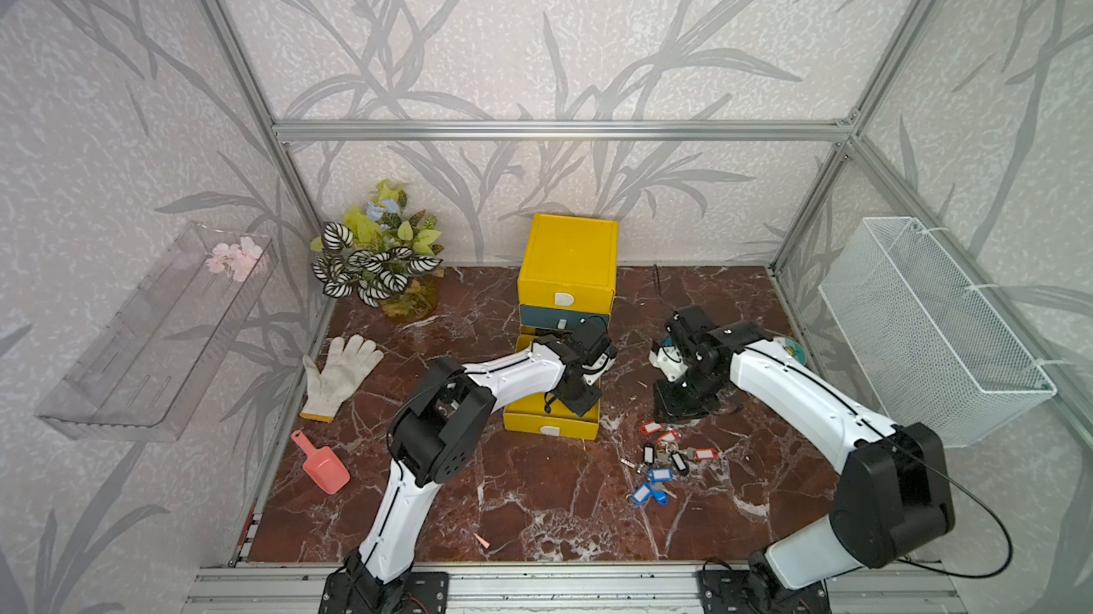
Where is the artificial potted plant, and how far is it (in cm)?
(385, 254), 88.0 cm
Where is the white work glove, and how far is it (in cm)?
(349, 362), 103.8 cm
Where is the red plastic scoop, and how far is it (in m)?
(322, 464), 0.889 m
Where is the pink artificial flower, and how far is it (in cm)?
(239, 258), 78.3 cm
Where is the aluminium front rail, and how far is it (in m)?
(864, 597), 0.764 m
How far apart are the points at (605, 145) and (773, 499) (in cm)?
77.8
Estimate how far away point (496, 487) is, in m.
0.869
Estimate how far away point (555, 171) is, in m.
1.065
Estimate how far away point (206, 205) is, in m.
0.812
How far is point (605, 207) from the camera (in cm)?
114.5
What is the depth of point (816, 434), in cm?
50.4
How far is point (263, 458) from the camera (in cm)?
95.3
